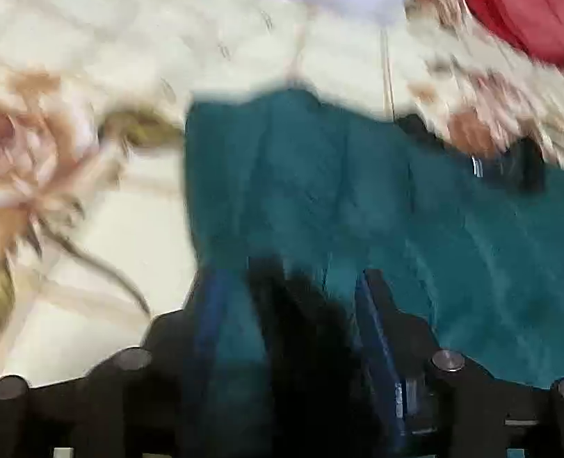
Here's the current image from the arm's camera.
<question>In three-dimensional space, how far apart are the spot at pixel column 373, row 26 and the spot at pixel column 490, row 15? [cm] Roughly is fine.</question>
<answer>48cm or so.</answer>
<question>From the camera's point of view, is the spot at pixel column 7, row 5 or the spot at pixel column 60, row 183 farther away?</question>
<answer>The farther one is the spot at pixel column 7, row 5.</answer>
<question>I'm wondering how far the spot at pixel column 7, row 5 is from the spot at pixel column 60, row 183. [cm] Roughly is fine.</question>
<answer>Straight line: 27cm.</answer>
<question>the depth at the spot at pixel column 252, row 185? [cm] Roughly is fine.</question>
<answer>It's 23cm away.</answer>
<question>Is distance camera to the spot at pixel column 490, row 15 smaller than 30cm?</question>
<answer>no</answer>
